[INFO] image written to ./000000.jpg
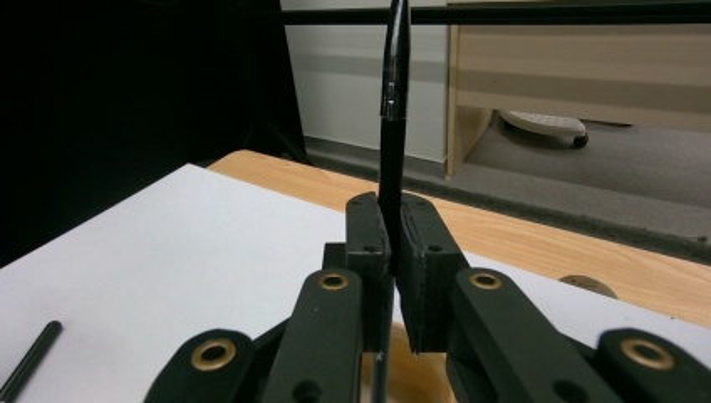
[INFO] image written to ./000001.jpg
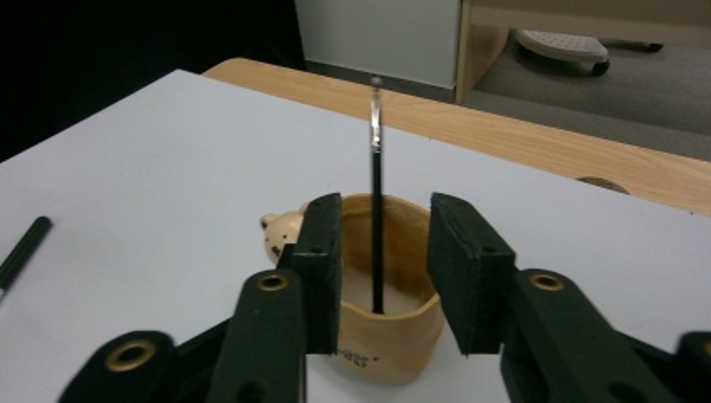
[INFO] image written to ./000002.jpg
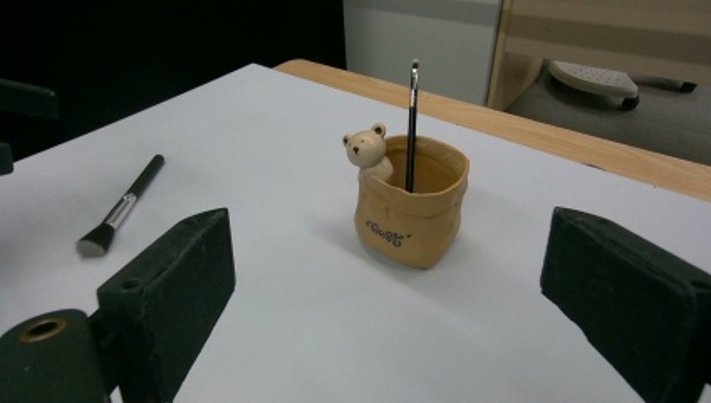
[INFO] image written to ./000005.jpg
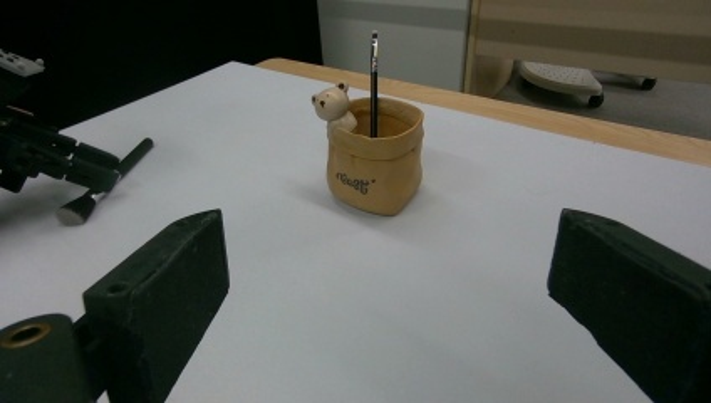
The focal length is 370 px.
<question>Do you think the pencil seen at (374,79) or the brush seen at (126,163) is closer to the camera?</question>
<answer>the pencil</answer>
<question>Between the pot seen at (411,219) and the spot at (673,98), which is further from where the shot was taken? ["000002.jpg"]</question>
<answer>the spot at (673,98)</answer>
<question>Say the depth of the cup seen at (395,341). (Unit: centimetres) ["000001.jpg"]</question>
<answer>15.7 centimeters</answer>
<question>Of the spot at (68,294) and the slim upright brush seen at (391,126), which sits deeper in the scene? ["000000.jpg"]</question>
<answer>the spot at (68,294)</answer>
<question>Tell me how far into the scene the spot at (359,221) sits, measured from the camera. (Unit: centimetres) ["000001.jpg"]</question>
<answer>20.2 centimeters</answer>
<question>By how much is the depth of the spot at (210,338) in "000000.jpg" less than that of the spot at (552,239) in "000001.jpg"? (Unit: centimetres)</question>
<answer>19.4 centimeters</answer>
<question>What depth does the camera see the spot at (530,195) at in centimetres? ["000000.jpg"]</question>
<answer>141.3 centimeters</answer>
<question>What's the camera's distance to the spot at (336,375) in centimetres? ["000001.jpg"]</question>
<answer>20.4 centimeters</answer>
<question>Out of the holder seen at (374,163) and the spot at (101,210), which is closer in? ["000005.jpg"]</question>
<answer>the holder seen at (374,163)</answer>
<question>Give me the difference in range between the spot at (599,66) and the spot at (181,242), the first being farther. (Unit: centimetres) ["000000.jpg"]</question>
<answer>69.2 centimeters</answer>
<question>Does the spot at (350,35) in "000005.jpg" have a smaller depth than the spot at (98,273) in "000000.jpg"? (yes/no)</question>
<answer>no</answer>
